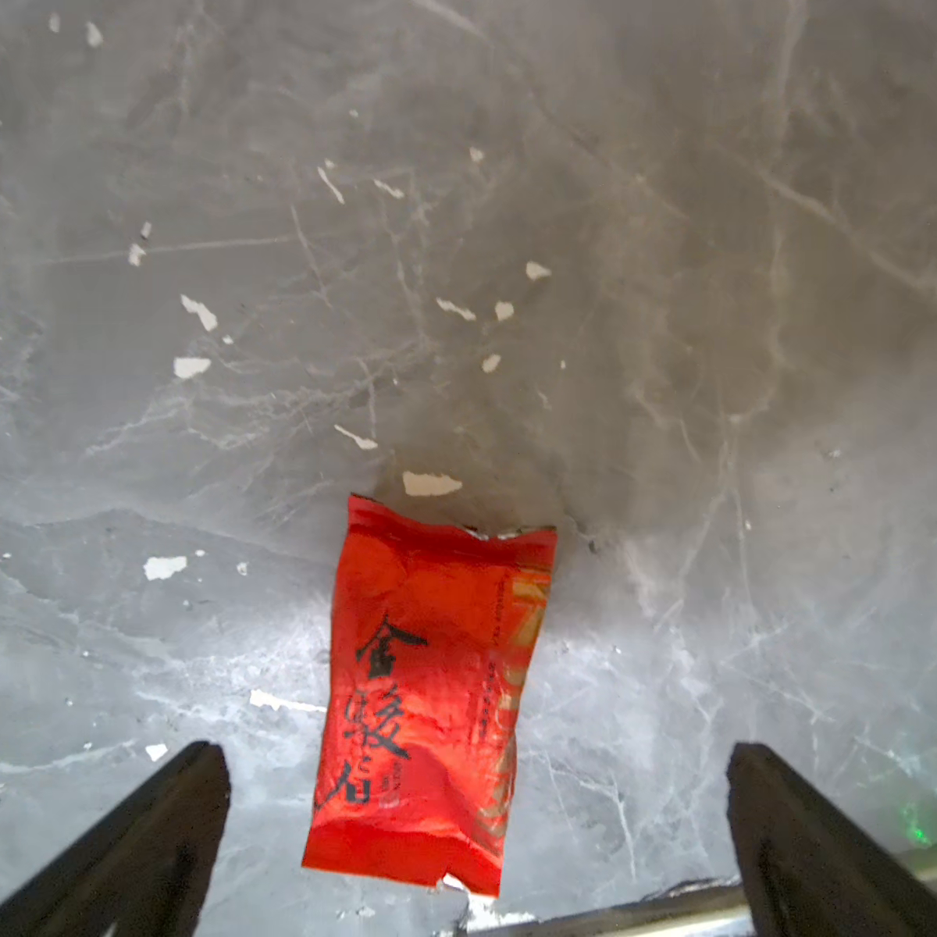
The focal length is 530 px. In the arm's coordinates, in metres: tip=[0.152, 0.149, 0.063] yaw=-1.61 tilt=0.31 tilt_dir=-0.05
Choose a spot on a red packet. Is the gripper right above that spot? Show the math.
Red packet: at (439, 600)
Where the gripper would land: (470, 663)
Gap right in the image ≈ -0.009 m
Gap up in the image ≈ 0.014 m
Image right, in the arm's axes = (cos(yaw), sin(yaw)) = (cos(-1.61), sin(-1.61)) = (-0.039, -0.999)
Image up, in the arm's axes = (-sin(yaw), cos(yaw)) = (0.999, -0.039)
Move = gap right × image right + gap up × image up = -0.009 × (-0.039, -0.999) + 0.014 × (0.999, -0.039) = (0.014, 0.008) m
Target = tip + move = (0.152, 0.149) + (0.014, 0.008) = (0.166, 0.157) m
Distance to move = √(0.014² + 0.008²) = 0.016 m
Lined up (within 0.02 m)? 0.016 < 0.02, so yes
